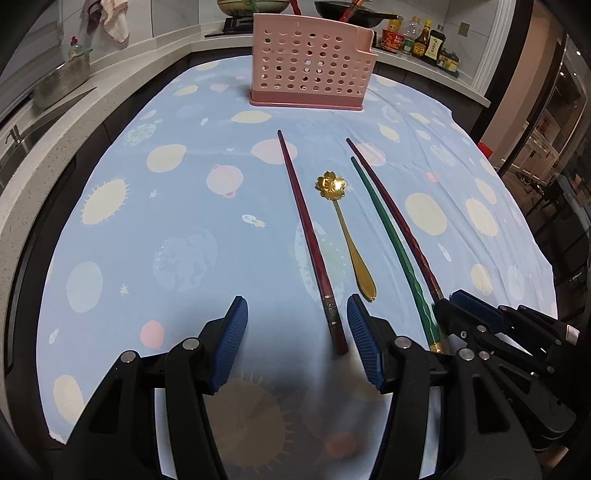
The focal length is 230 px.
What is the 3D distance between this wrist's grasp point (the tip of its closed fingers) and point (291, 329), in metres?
0.022

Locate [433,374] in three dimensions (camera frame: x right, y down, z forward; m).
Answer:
(0.050, 0.049, 0.061)

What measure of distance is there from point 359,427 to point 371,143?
293 millimetres

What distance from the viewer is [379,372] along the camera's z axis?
67mm

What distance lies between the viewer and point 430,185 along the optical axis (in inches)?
9.17

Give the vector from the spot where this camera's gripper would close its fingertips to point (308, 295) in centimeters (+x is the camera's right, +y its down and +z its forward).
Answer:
(0.9, 0.3, 1.7)

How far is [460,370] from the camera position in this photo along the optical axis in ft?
0.176

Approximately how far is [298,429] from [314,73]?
0.381 metres

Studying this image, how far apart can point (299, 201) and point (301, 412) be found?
6.25 inches

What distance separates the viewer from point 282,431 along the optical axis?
0.320 feet

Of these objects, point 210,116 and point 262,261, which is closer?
point 262,261

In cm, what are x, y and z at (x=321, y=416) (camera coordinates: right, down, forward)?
(1.5, 10.6, 10.5)

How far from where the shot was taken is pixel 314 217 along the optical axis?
0.605 feet

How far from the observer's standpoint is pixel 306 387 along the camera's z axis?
4.52 inches

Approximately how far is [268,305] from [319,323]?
35 millimetres

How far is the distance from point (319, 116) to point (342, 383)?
311mm

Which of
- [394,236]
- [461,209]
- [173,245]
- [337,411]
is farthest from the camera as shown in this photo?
[461,209]

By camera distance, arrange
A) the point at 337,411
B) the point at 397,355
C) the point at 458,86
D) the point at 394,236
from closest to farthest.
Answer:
1. the point at 397,355
2. the point at 337,411
3. the point at 394,236
4. the point at 458,86

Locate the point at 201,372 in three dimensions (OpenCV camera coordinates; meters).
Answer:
(-0.033, 0.046, 0.065)

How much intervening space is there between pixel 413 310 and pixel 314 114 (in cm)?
27.7

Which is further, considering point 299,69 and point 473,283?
point 299,69

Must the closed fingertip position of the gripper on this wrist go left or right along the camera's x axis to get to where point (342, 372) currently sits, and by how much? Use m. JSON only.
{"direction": "right", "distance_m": 0.029}

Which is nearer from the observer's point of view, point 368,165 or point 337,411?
point 337,411

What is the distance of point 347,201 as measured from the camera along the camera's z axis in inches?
7.84

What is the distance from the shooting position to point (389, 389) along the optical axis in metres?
0.062

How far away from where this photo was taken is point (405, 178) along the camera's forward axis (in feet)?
0.757

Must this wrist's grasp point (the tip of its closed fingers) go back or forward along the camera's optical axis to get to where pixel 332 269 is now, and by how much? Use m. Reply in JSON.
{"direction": "forward", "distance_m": 0.030}
